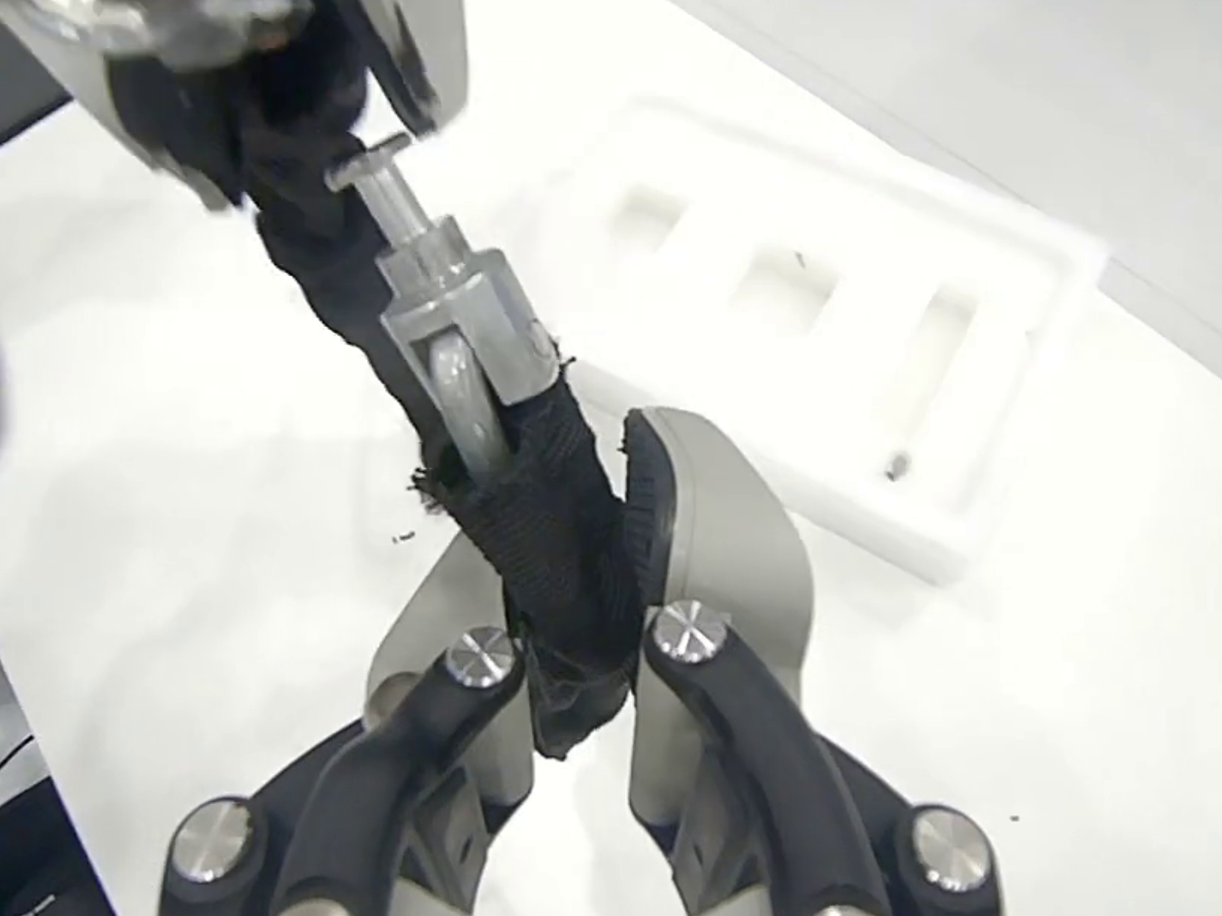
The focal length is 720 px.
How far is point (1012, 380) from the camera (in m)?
0.357
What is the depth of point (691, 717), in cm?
8.2
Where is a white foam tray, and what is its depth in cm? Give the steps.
Pixel: (867, 329)
Edge pixels: (534, 190), (1026, 416)
Apparent size = √((1026 − 534)² + (416 − 190)²) = 541 px
Real size ≈ 29.8 cm
Distance = focal length × real size / apparent size = 720 × 29.8 / 541 = 39.7 cm
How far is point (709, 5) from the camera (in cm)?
136.0
